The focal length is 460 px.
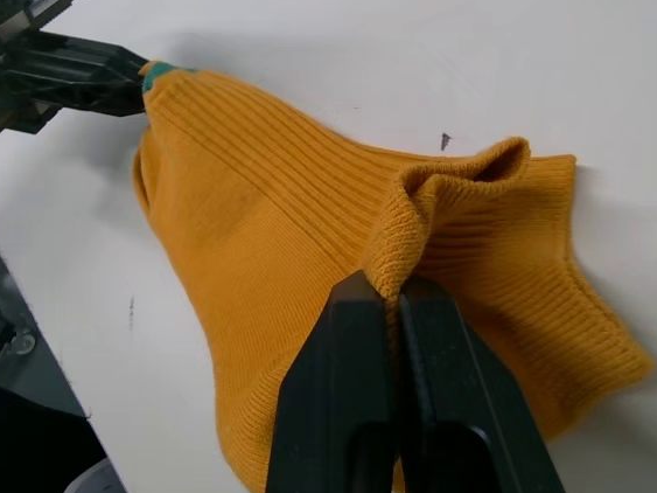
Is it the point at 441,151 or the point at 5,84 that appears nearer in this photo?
the point at 441,151

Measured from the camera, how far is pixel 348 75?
0.191 m

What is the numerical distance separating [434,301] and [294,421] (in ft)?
0.094

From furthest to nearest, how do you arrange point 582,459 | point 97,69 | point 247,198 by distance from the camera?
point 97,69
point 247,198
point 582,459

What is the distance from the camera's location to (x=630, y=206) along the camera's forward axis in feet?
0.366

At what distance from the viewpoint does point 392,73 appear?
0.584ft

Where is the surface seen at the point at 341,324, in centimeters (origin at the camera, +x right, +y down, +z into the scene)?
(0.2, 1.2, 7.0)

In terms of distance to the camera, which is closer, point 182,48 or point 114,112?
point 114,112

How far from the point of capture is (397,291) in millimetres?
79

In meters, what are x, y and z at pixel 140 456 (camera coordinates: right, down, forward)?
(-0.070, 0.078, 0.171)

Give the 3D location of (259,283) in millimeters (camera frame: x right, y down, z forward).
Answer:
(-22, 12, 145)

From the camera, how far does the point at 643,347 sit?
0.099m

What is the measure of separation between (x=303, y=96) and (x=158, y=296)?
0.109 metres

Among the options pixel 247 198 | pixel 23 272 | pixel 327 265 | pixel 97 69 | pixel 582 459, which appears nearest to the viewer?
pixel 582 459

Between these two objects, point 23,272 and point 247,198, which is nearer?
point 247,198

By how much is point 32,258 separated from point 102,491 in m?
0.162

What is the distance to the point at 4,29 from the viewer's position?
0.205 metres

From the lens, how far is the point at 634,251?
10.7 cm

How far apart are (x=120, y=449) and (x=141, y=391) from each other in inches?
0.86

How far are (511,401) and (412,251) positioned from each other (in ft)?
0.100

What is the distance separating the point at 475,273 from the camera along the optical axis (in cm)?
11.0

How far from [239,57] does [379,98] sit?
0.353 feet

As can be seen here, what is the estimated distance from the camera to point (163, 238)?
192mm
